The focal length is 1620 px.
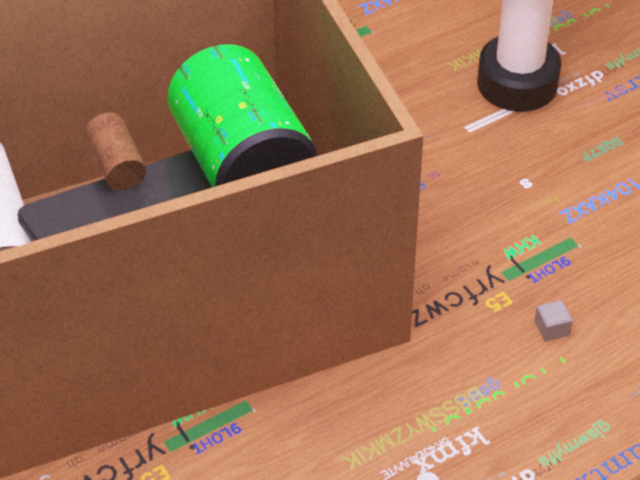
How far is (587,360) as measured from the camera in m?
1.212

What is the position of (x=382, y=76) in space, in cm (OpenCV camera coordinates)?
(4.2, -11.1, 109.6)

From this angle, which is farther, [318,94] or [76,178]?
[76,178]

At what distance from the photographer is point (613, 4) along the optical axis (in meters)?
1.479

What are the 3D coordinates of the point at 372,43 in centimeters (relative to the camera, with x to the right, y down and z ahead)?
(4.7, -17.5, 144.5)

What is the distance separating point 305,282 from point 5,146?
0.971 feet

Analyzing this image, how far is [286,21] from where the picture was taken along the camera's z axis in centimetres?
125.1

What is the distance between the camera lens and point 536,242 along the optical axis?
4.230ft

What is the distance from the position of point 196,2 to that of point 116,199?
0.201 m

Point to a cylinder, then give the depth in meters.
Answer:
[115,151], 1.112 meters

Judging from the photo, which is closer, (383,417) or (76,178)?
(383,417)

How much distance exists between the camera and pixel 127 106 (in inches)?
50.72

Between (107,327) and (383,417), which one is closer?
(107,327)

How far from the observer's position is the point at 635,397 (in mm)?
1190

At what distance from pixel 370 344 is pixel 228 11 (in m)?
0.282

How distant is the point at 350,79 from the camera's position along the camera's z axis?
3.741 ft

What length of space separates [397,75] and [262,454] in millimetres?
409

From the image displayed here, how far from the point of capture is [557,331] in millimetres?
1217
